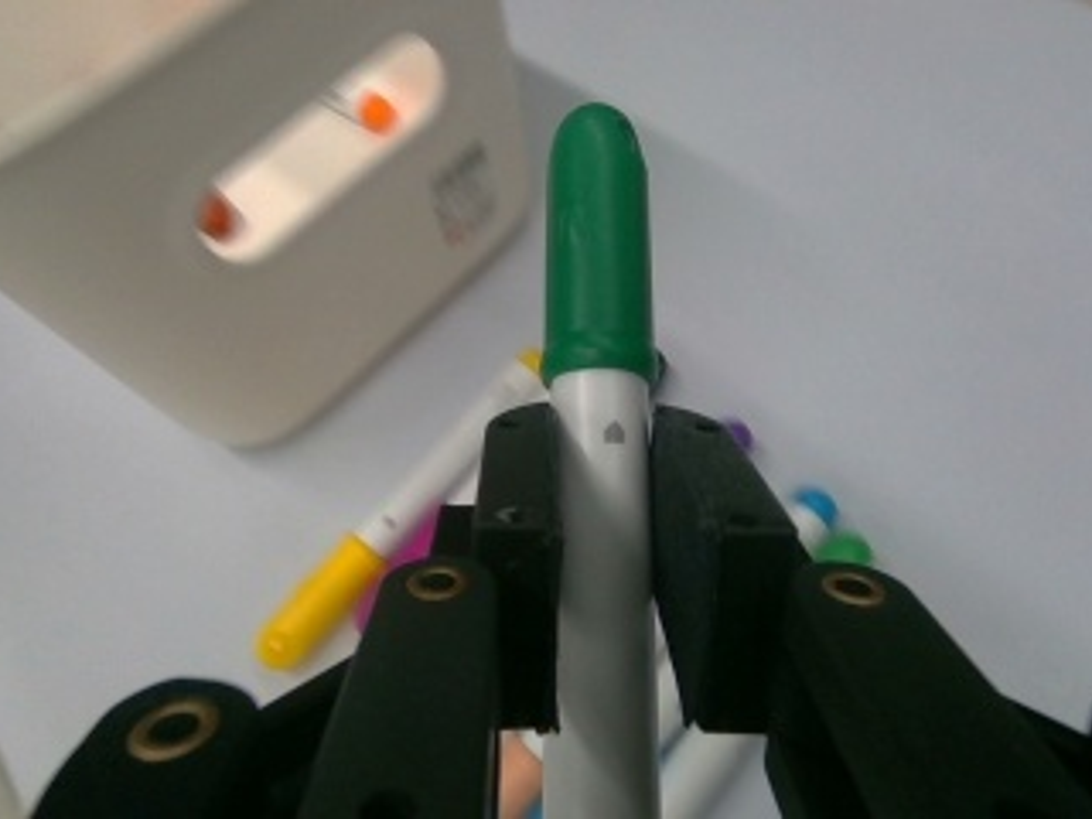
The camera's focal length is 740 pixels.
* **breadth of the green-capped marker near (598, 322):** 1.7 cm
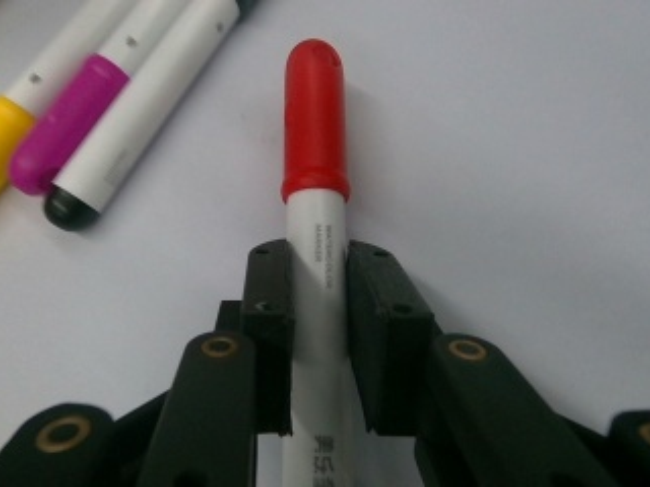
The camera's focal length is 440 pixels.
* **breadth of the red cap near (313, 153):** 1.4 cm
